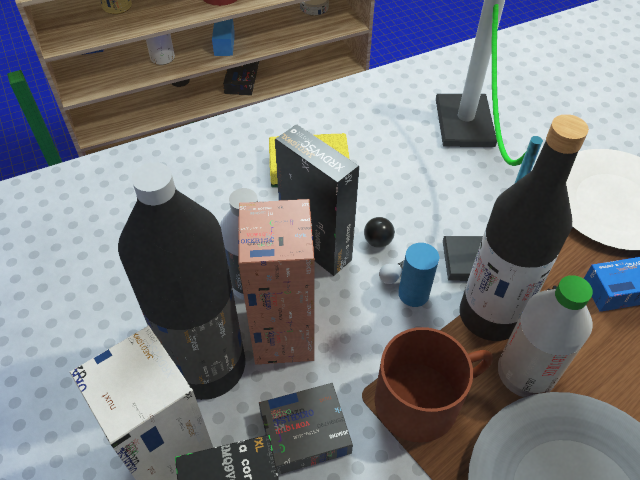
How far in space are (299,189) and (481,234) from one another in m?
0.268

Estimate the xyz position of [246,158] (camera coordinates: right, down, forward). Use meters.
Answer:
(-0.107, -0.119, 0.929)

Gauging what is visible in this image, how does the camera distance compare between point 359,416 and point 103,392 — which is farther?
point 359,416

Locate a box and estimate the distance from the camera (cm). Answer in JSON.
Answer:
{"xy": [306, 428], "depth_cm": 65.6}

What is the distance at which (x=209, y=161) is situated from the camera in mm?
925

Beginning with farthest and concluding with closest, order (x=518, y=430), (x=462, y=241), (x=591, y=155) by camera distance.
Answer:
1. (x=591, y=155)
2. (x=462, y=241)
3. (x=518, y=430)

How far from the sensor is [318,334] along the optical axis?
75.3 centimetres

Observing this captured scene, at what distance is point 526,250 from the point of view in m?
0.608

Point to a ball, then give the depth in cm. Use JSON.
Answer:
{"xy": [379, 232], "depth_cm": 80.2}

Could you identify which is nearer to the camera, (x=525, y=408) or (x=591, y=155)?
(x=525, y=408)

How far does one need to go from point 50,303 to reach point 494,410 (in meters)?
0.536

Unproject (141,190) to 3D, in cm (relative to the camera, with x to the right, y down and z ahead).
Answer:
(-13.3, -3.7, 47.4)

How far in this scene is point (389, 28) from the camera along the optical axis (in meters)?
2.597

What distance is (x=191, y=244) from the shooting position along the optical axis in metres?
0.515

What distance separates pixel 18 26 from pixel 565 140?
2628 millimetres

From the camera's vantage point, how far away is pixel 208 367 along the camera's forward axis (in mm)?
647

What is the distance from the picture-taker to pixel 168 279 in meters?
0.517

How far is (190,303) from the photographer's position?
21.65 inches

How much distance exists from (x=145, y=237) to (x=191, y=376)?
0.686 feet
